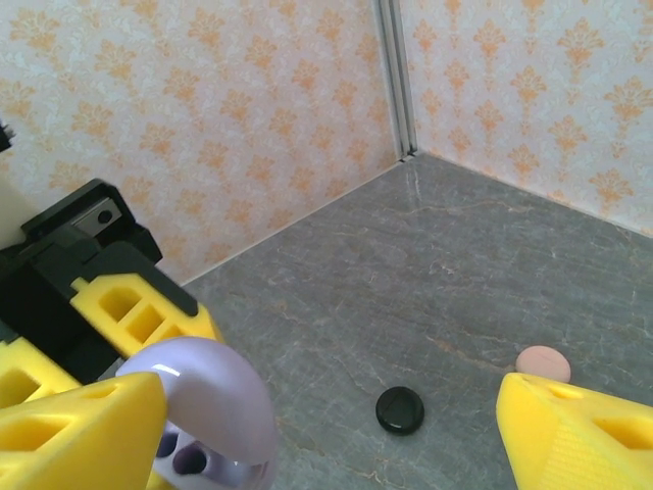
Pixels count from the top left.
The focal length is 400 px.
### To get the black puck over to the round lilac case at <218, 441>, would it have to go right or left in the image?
Left.

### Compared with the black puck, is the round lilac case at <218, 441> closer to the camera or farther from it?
Closer.

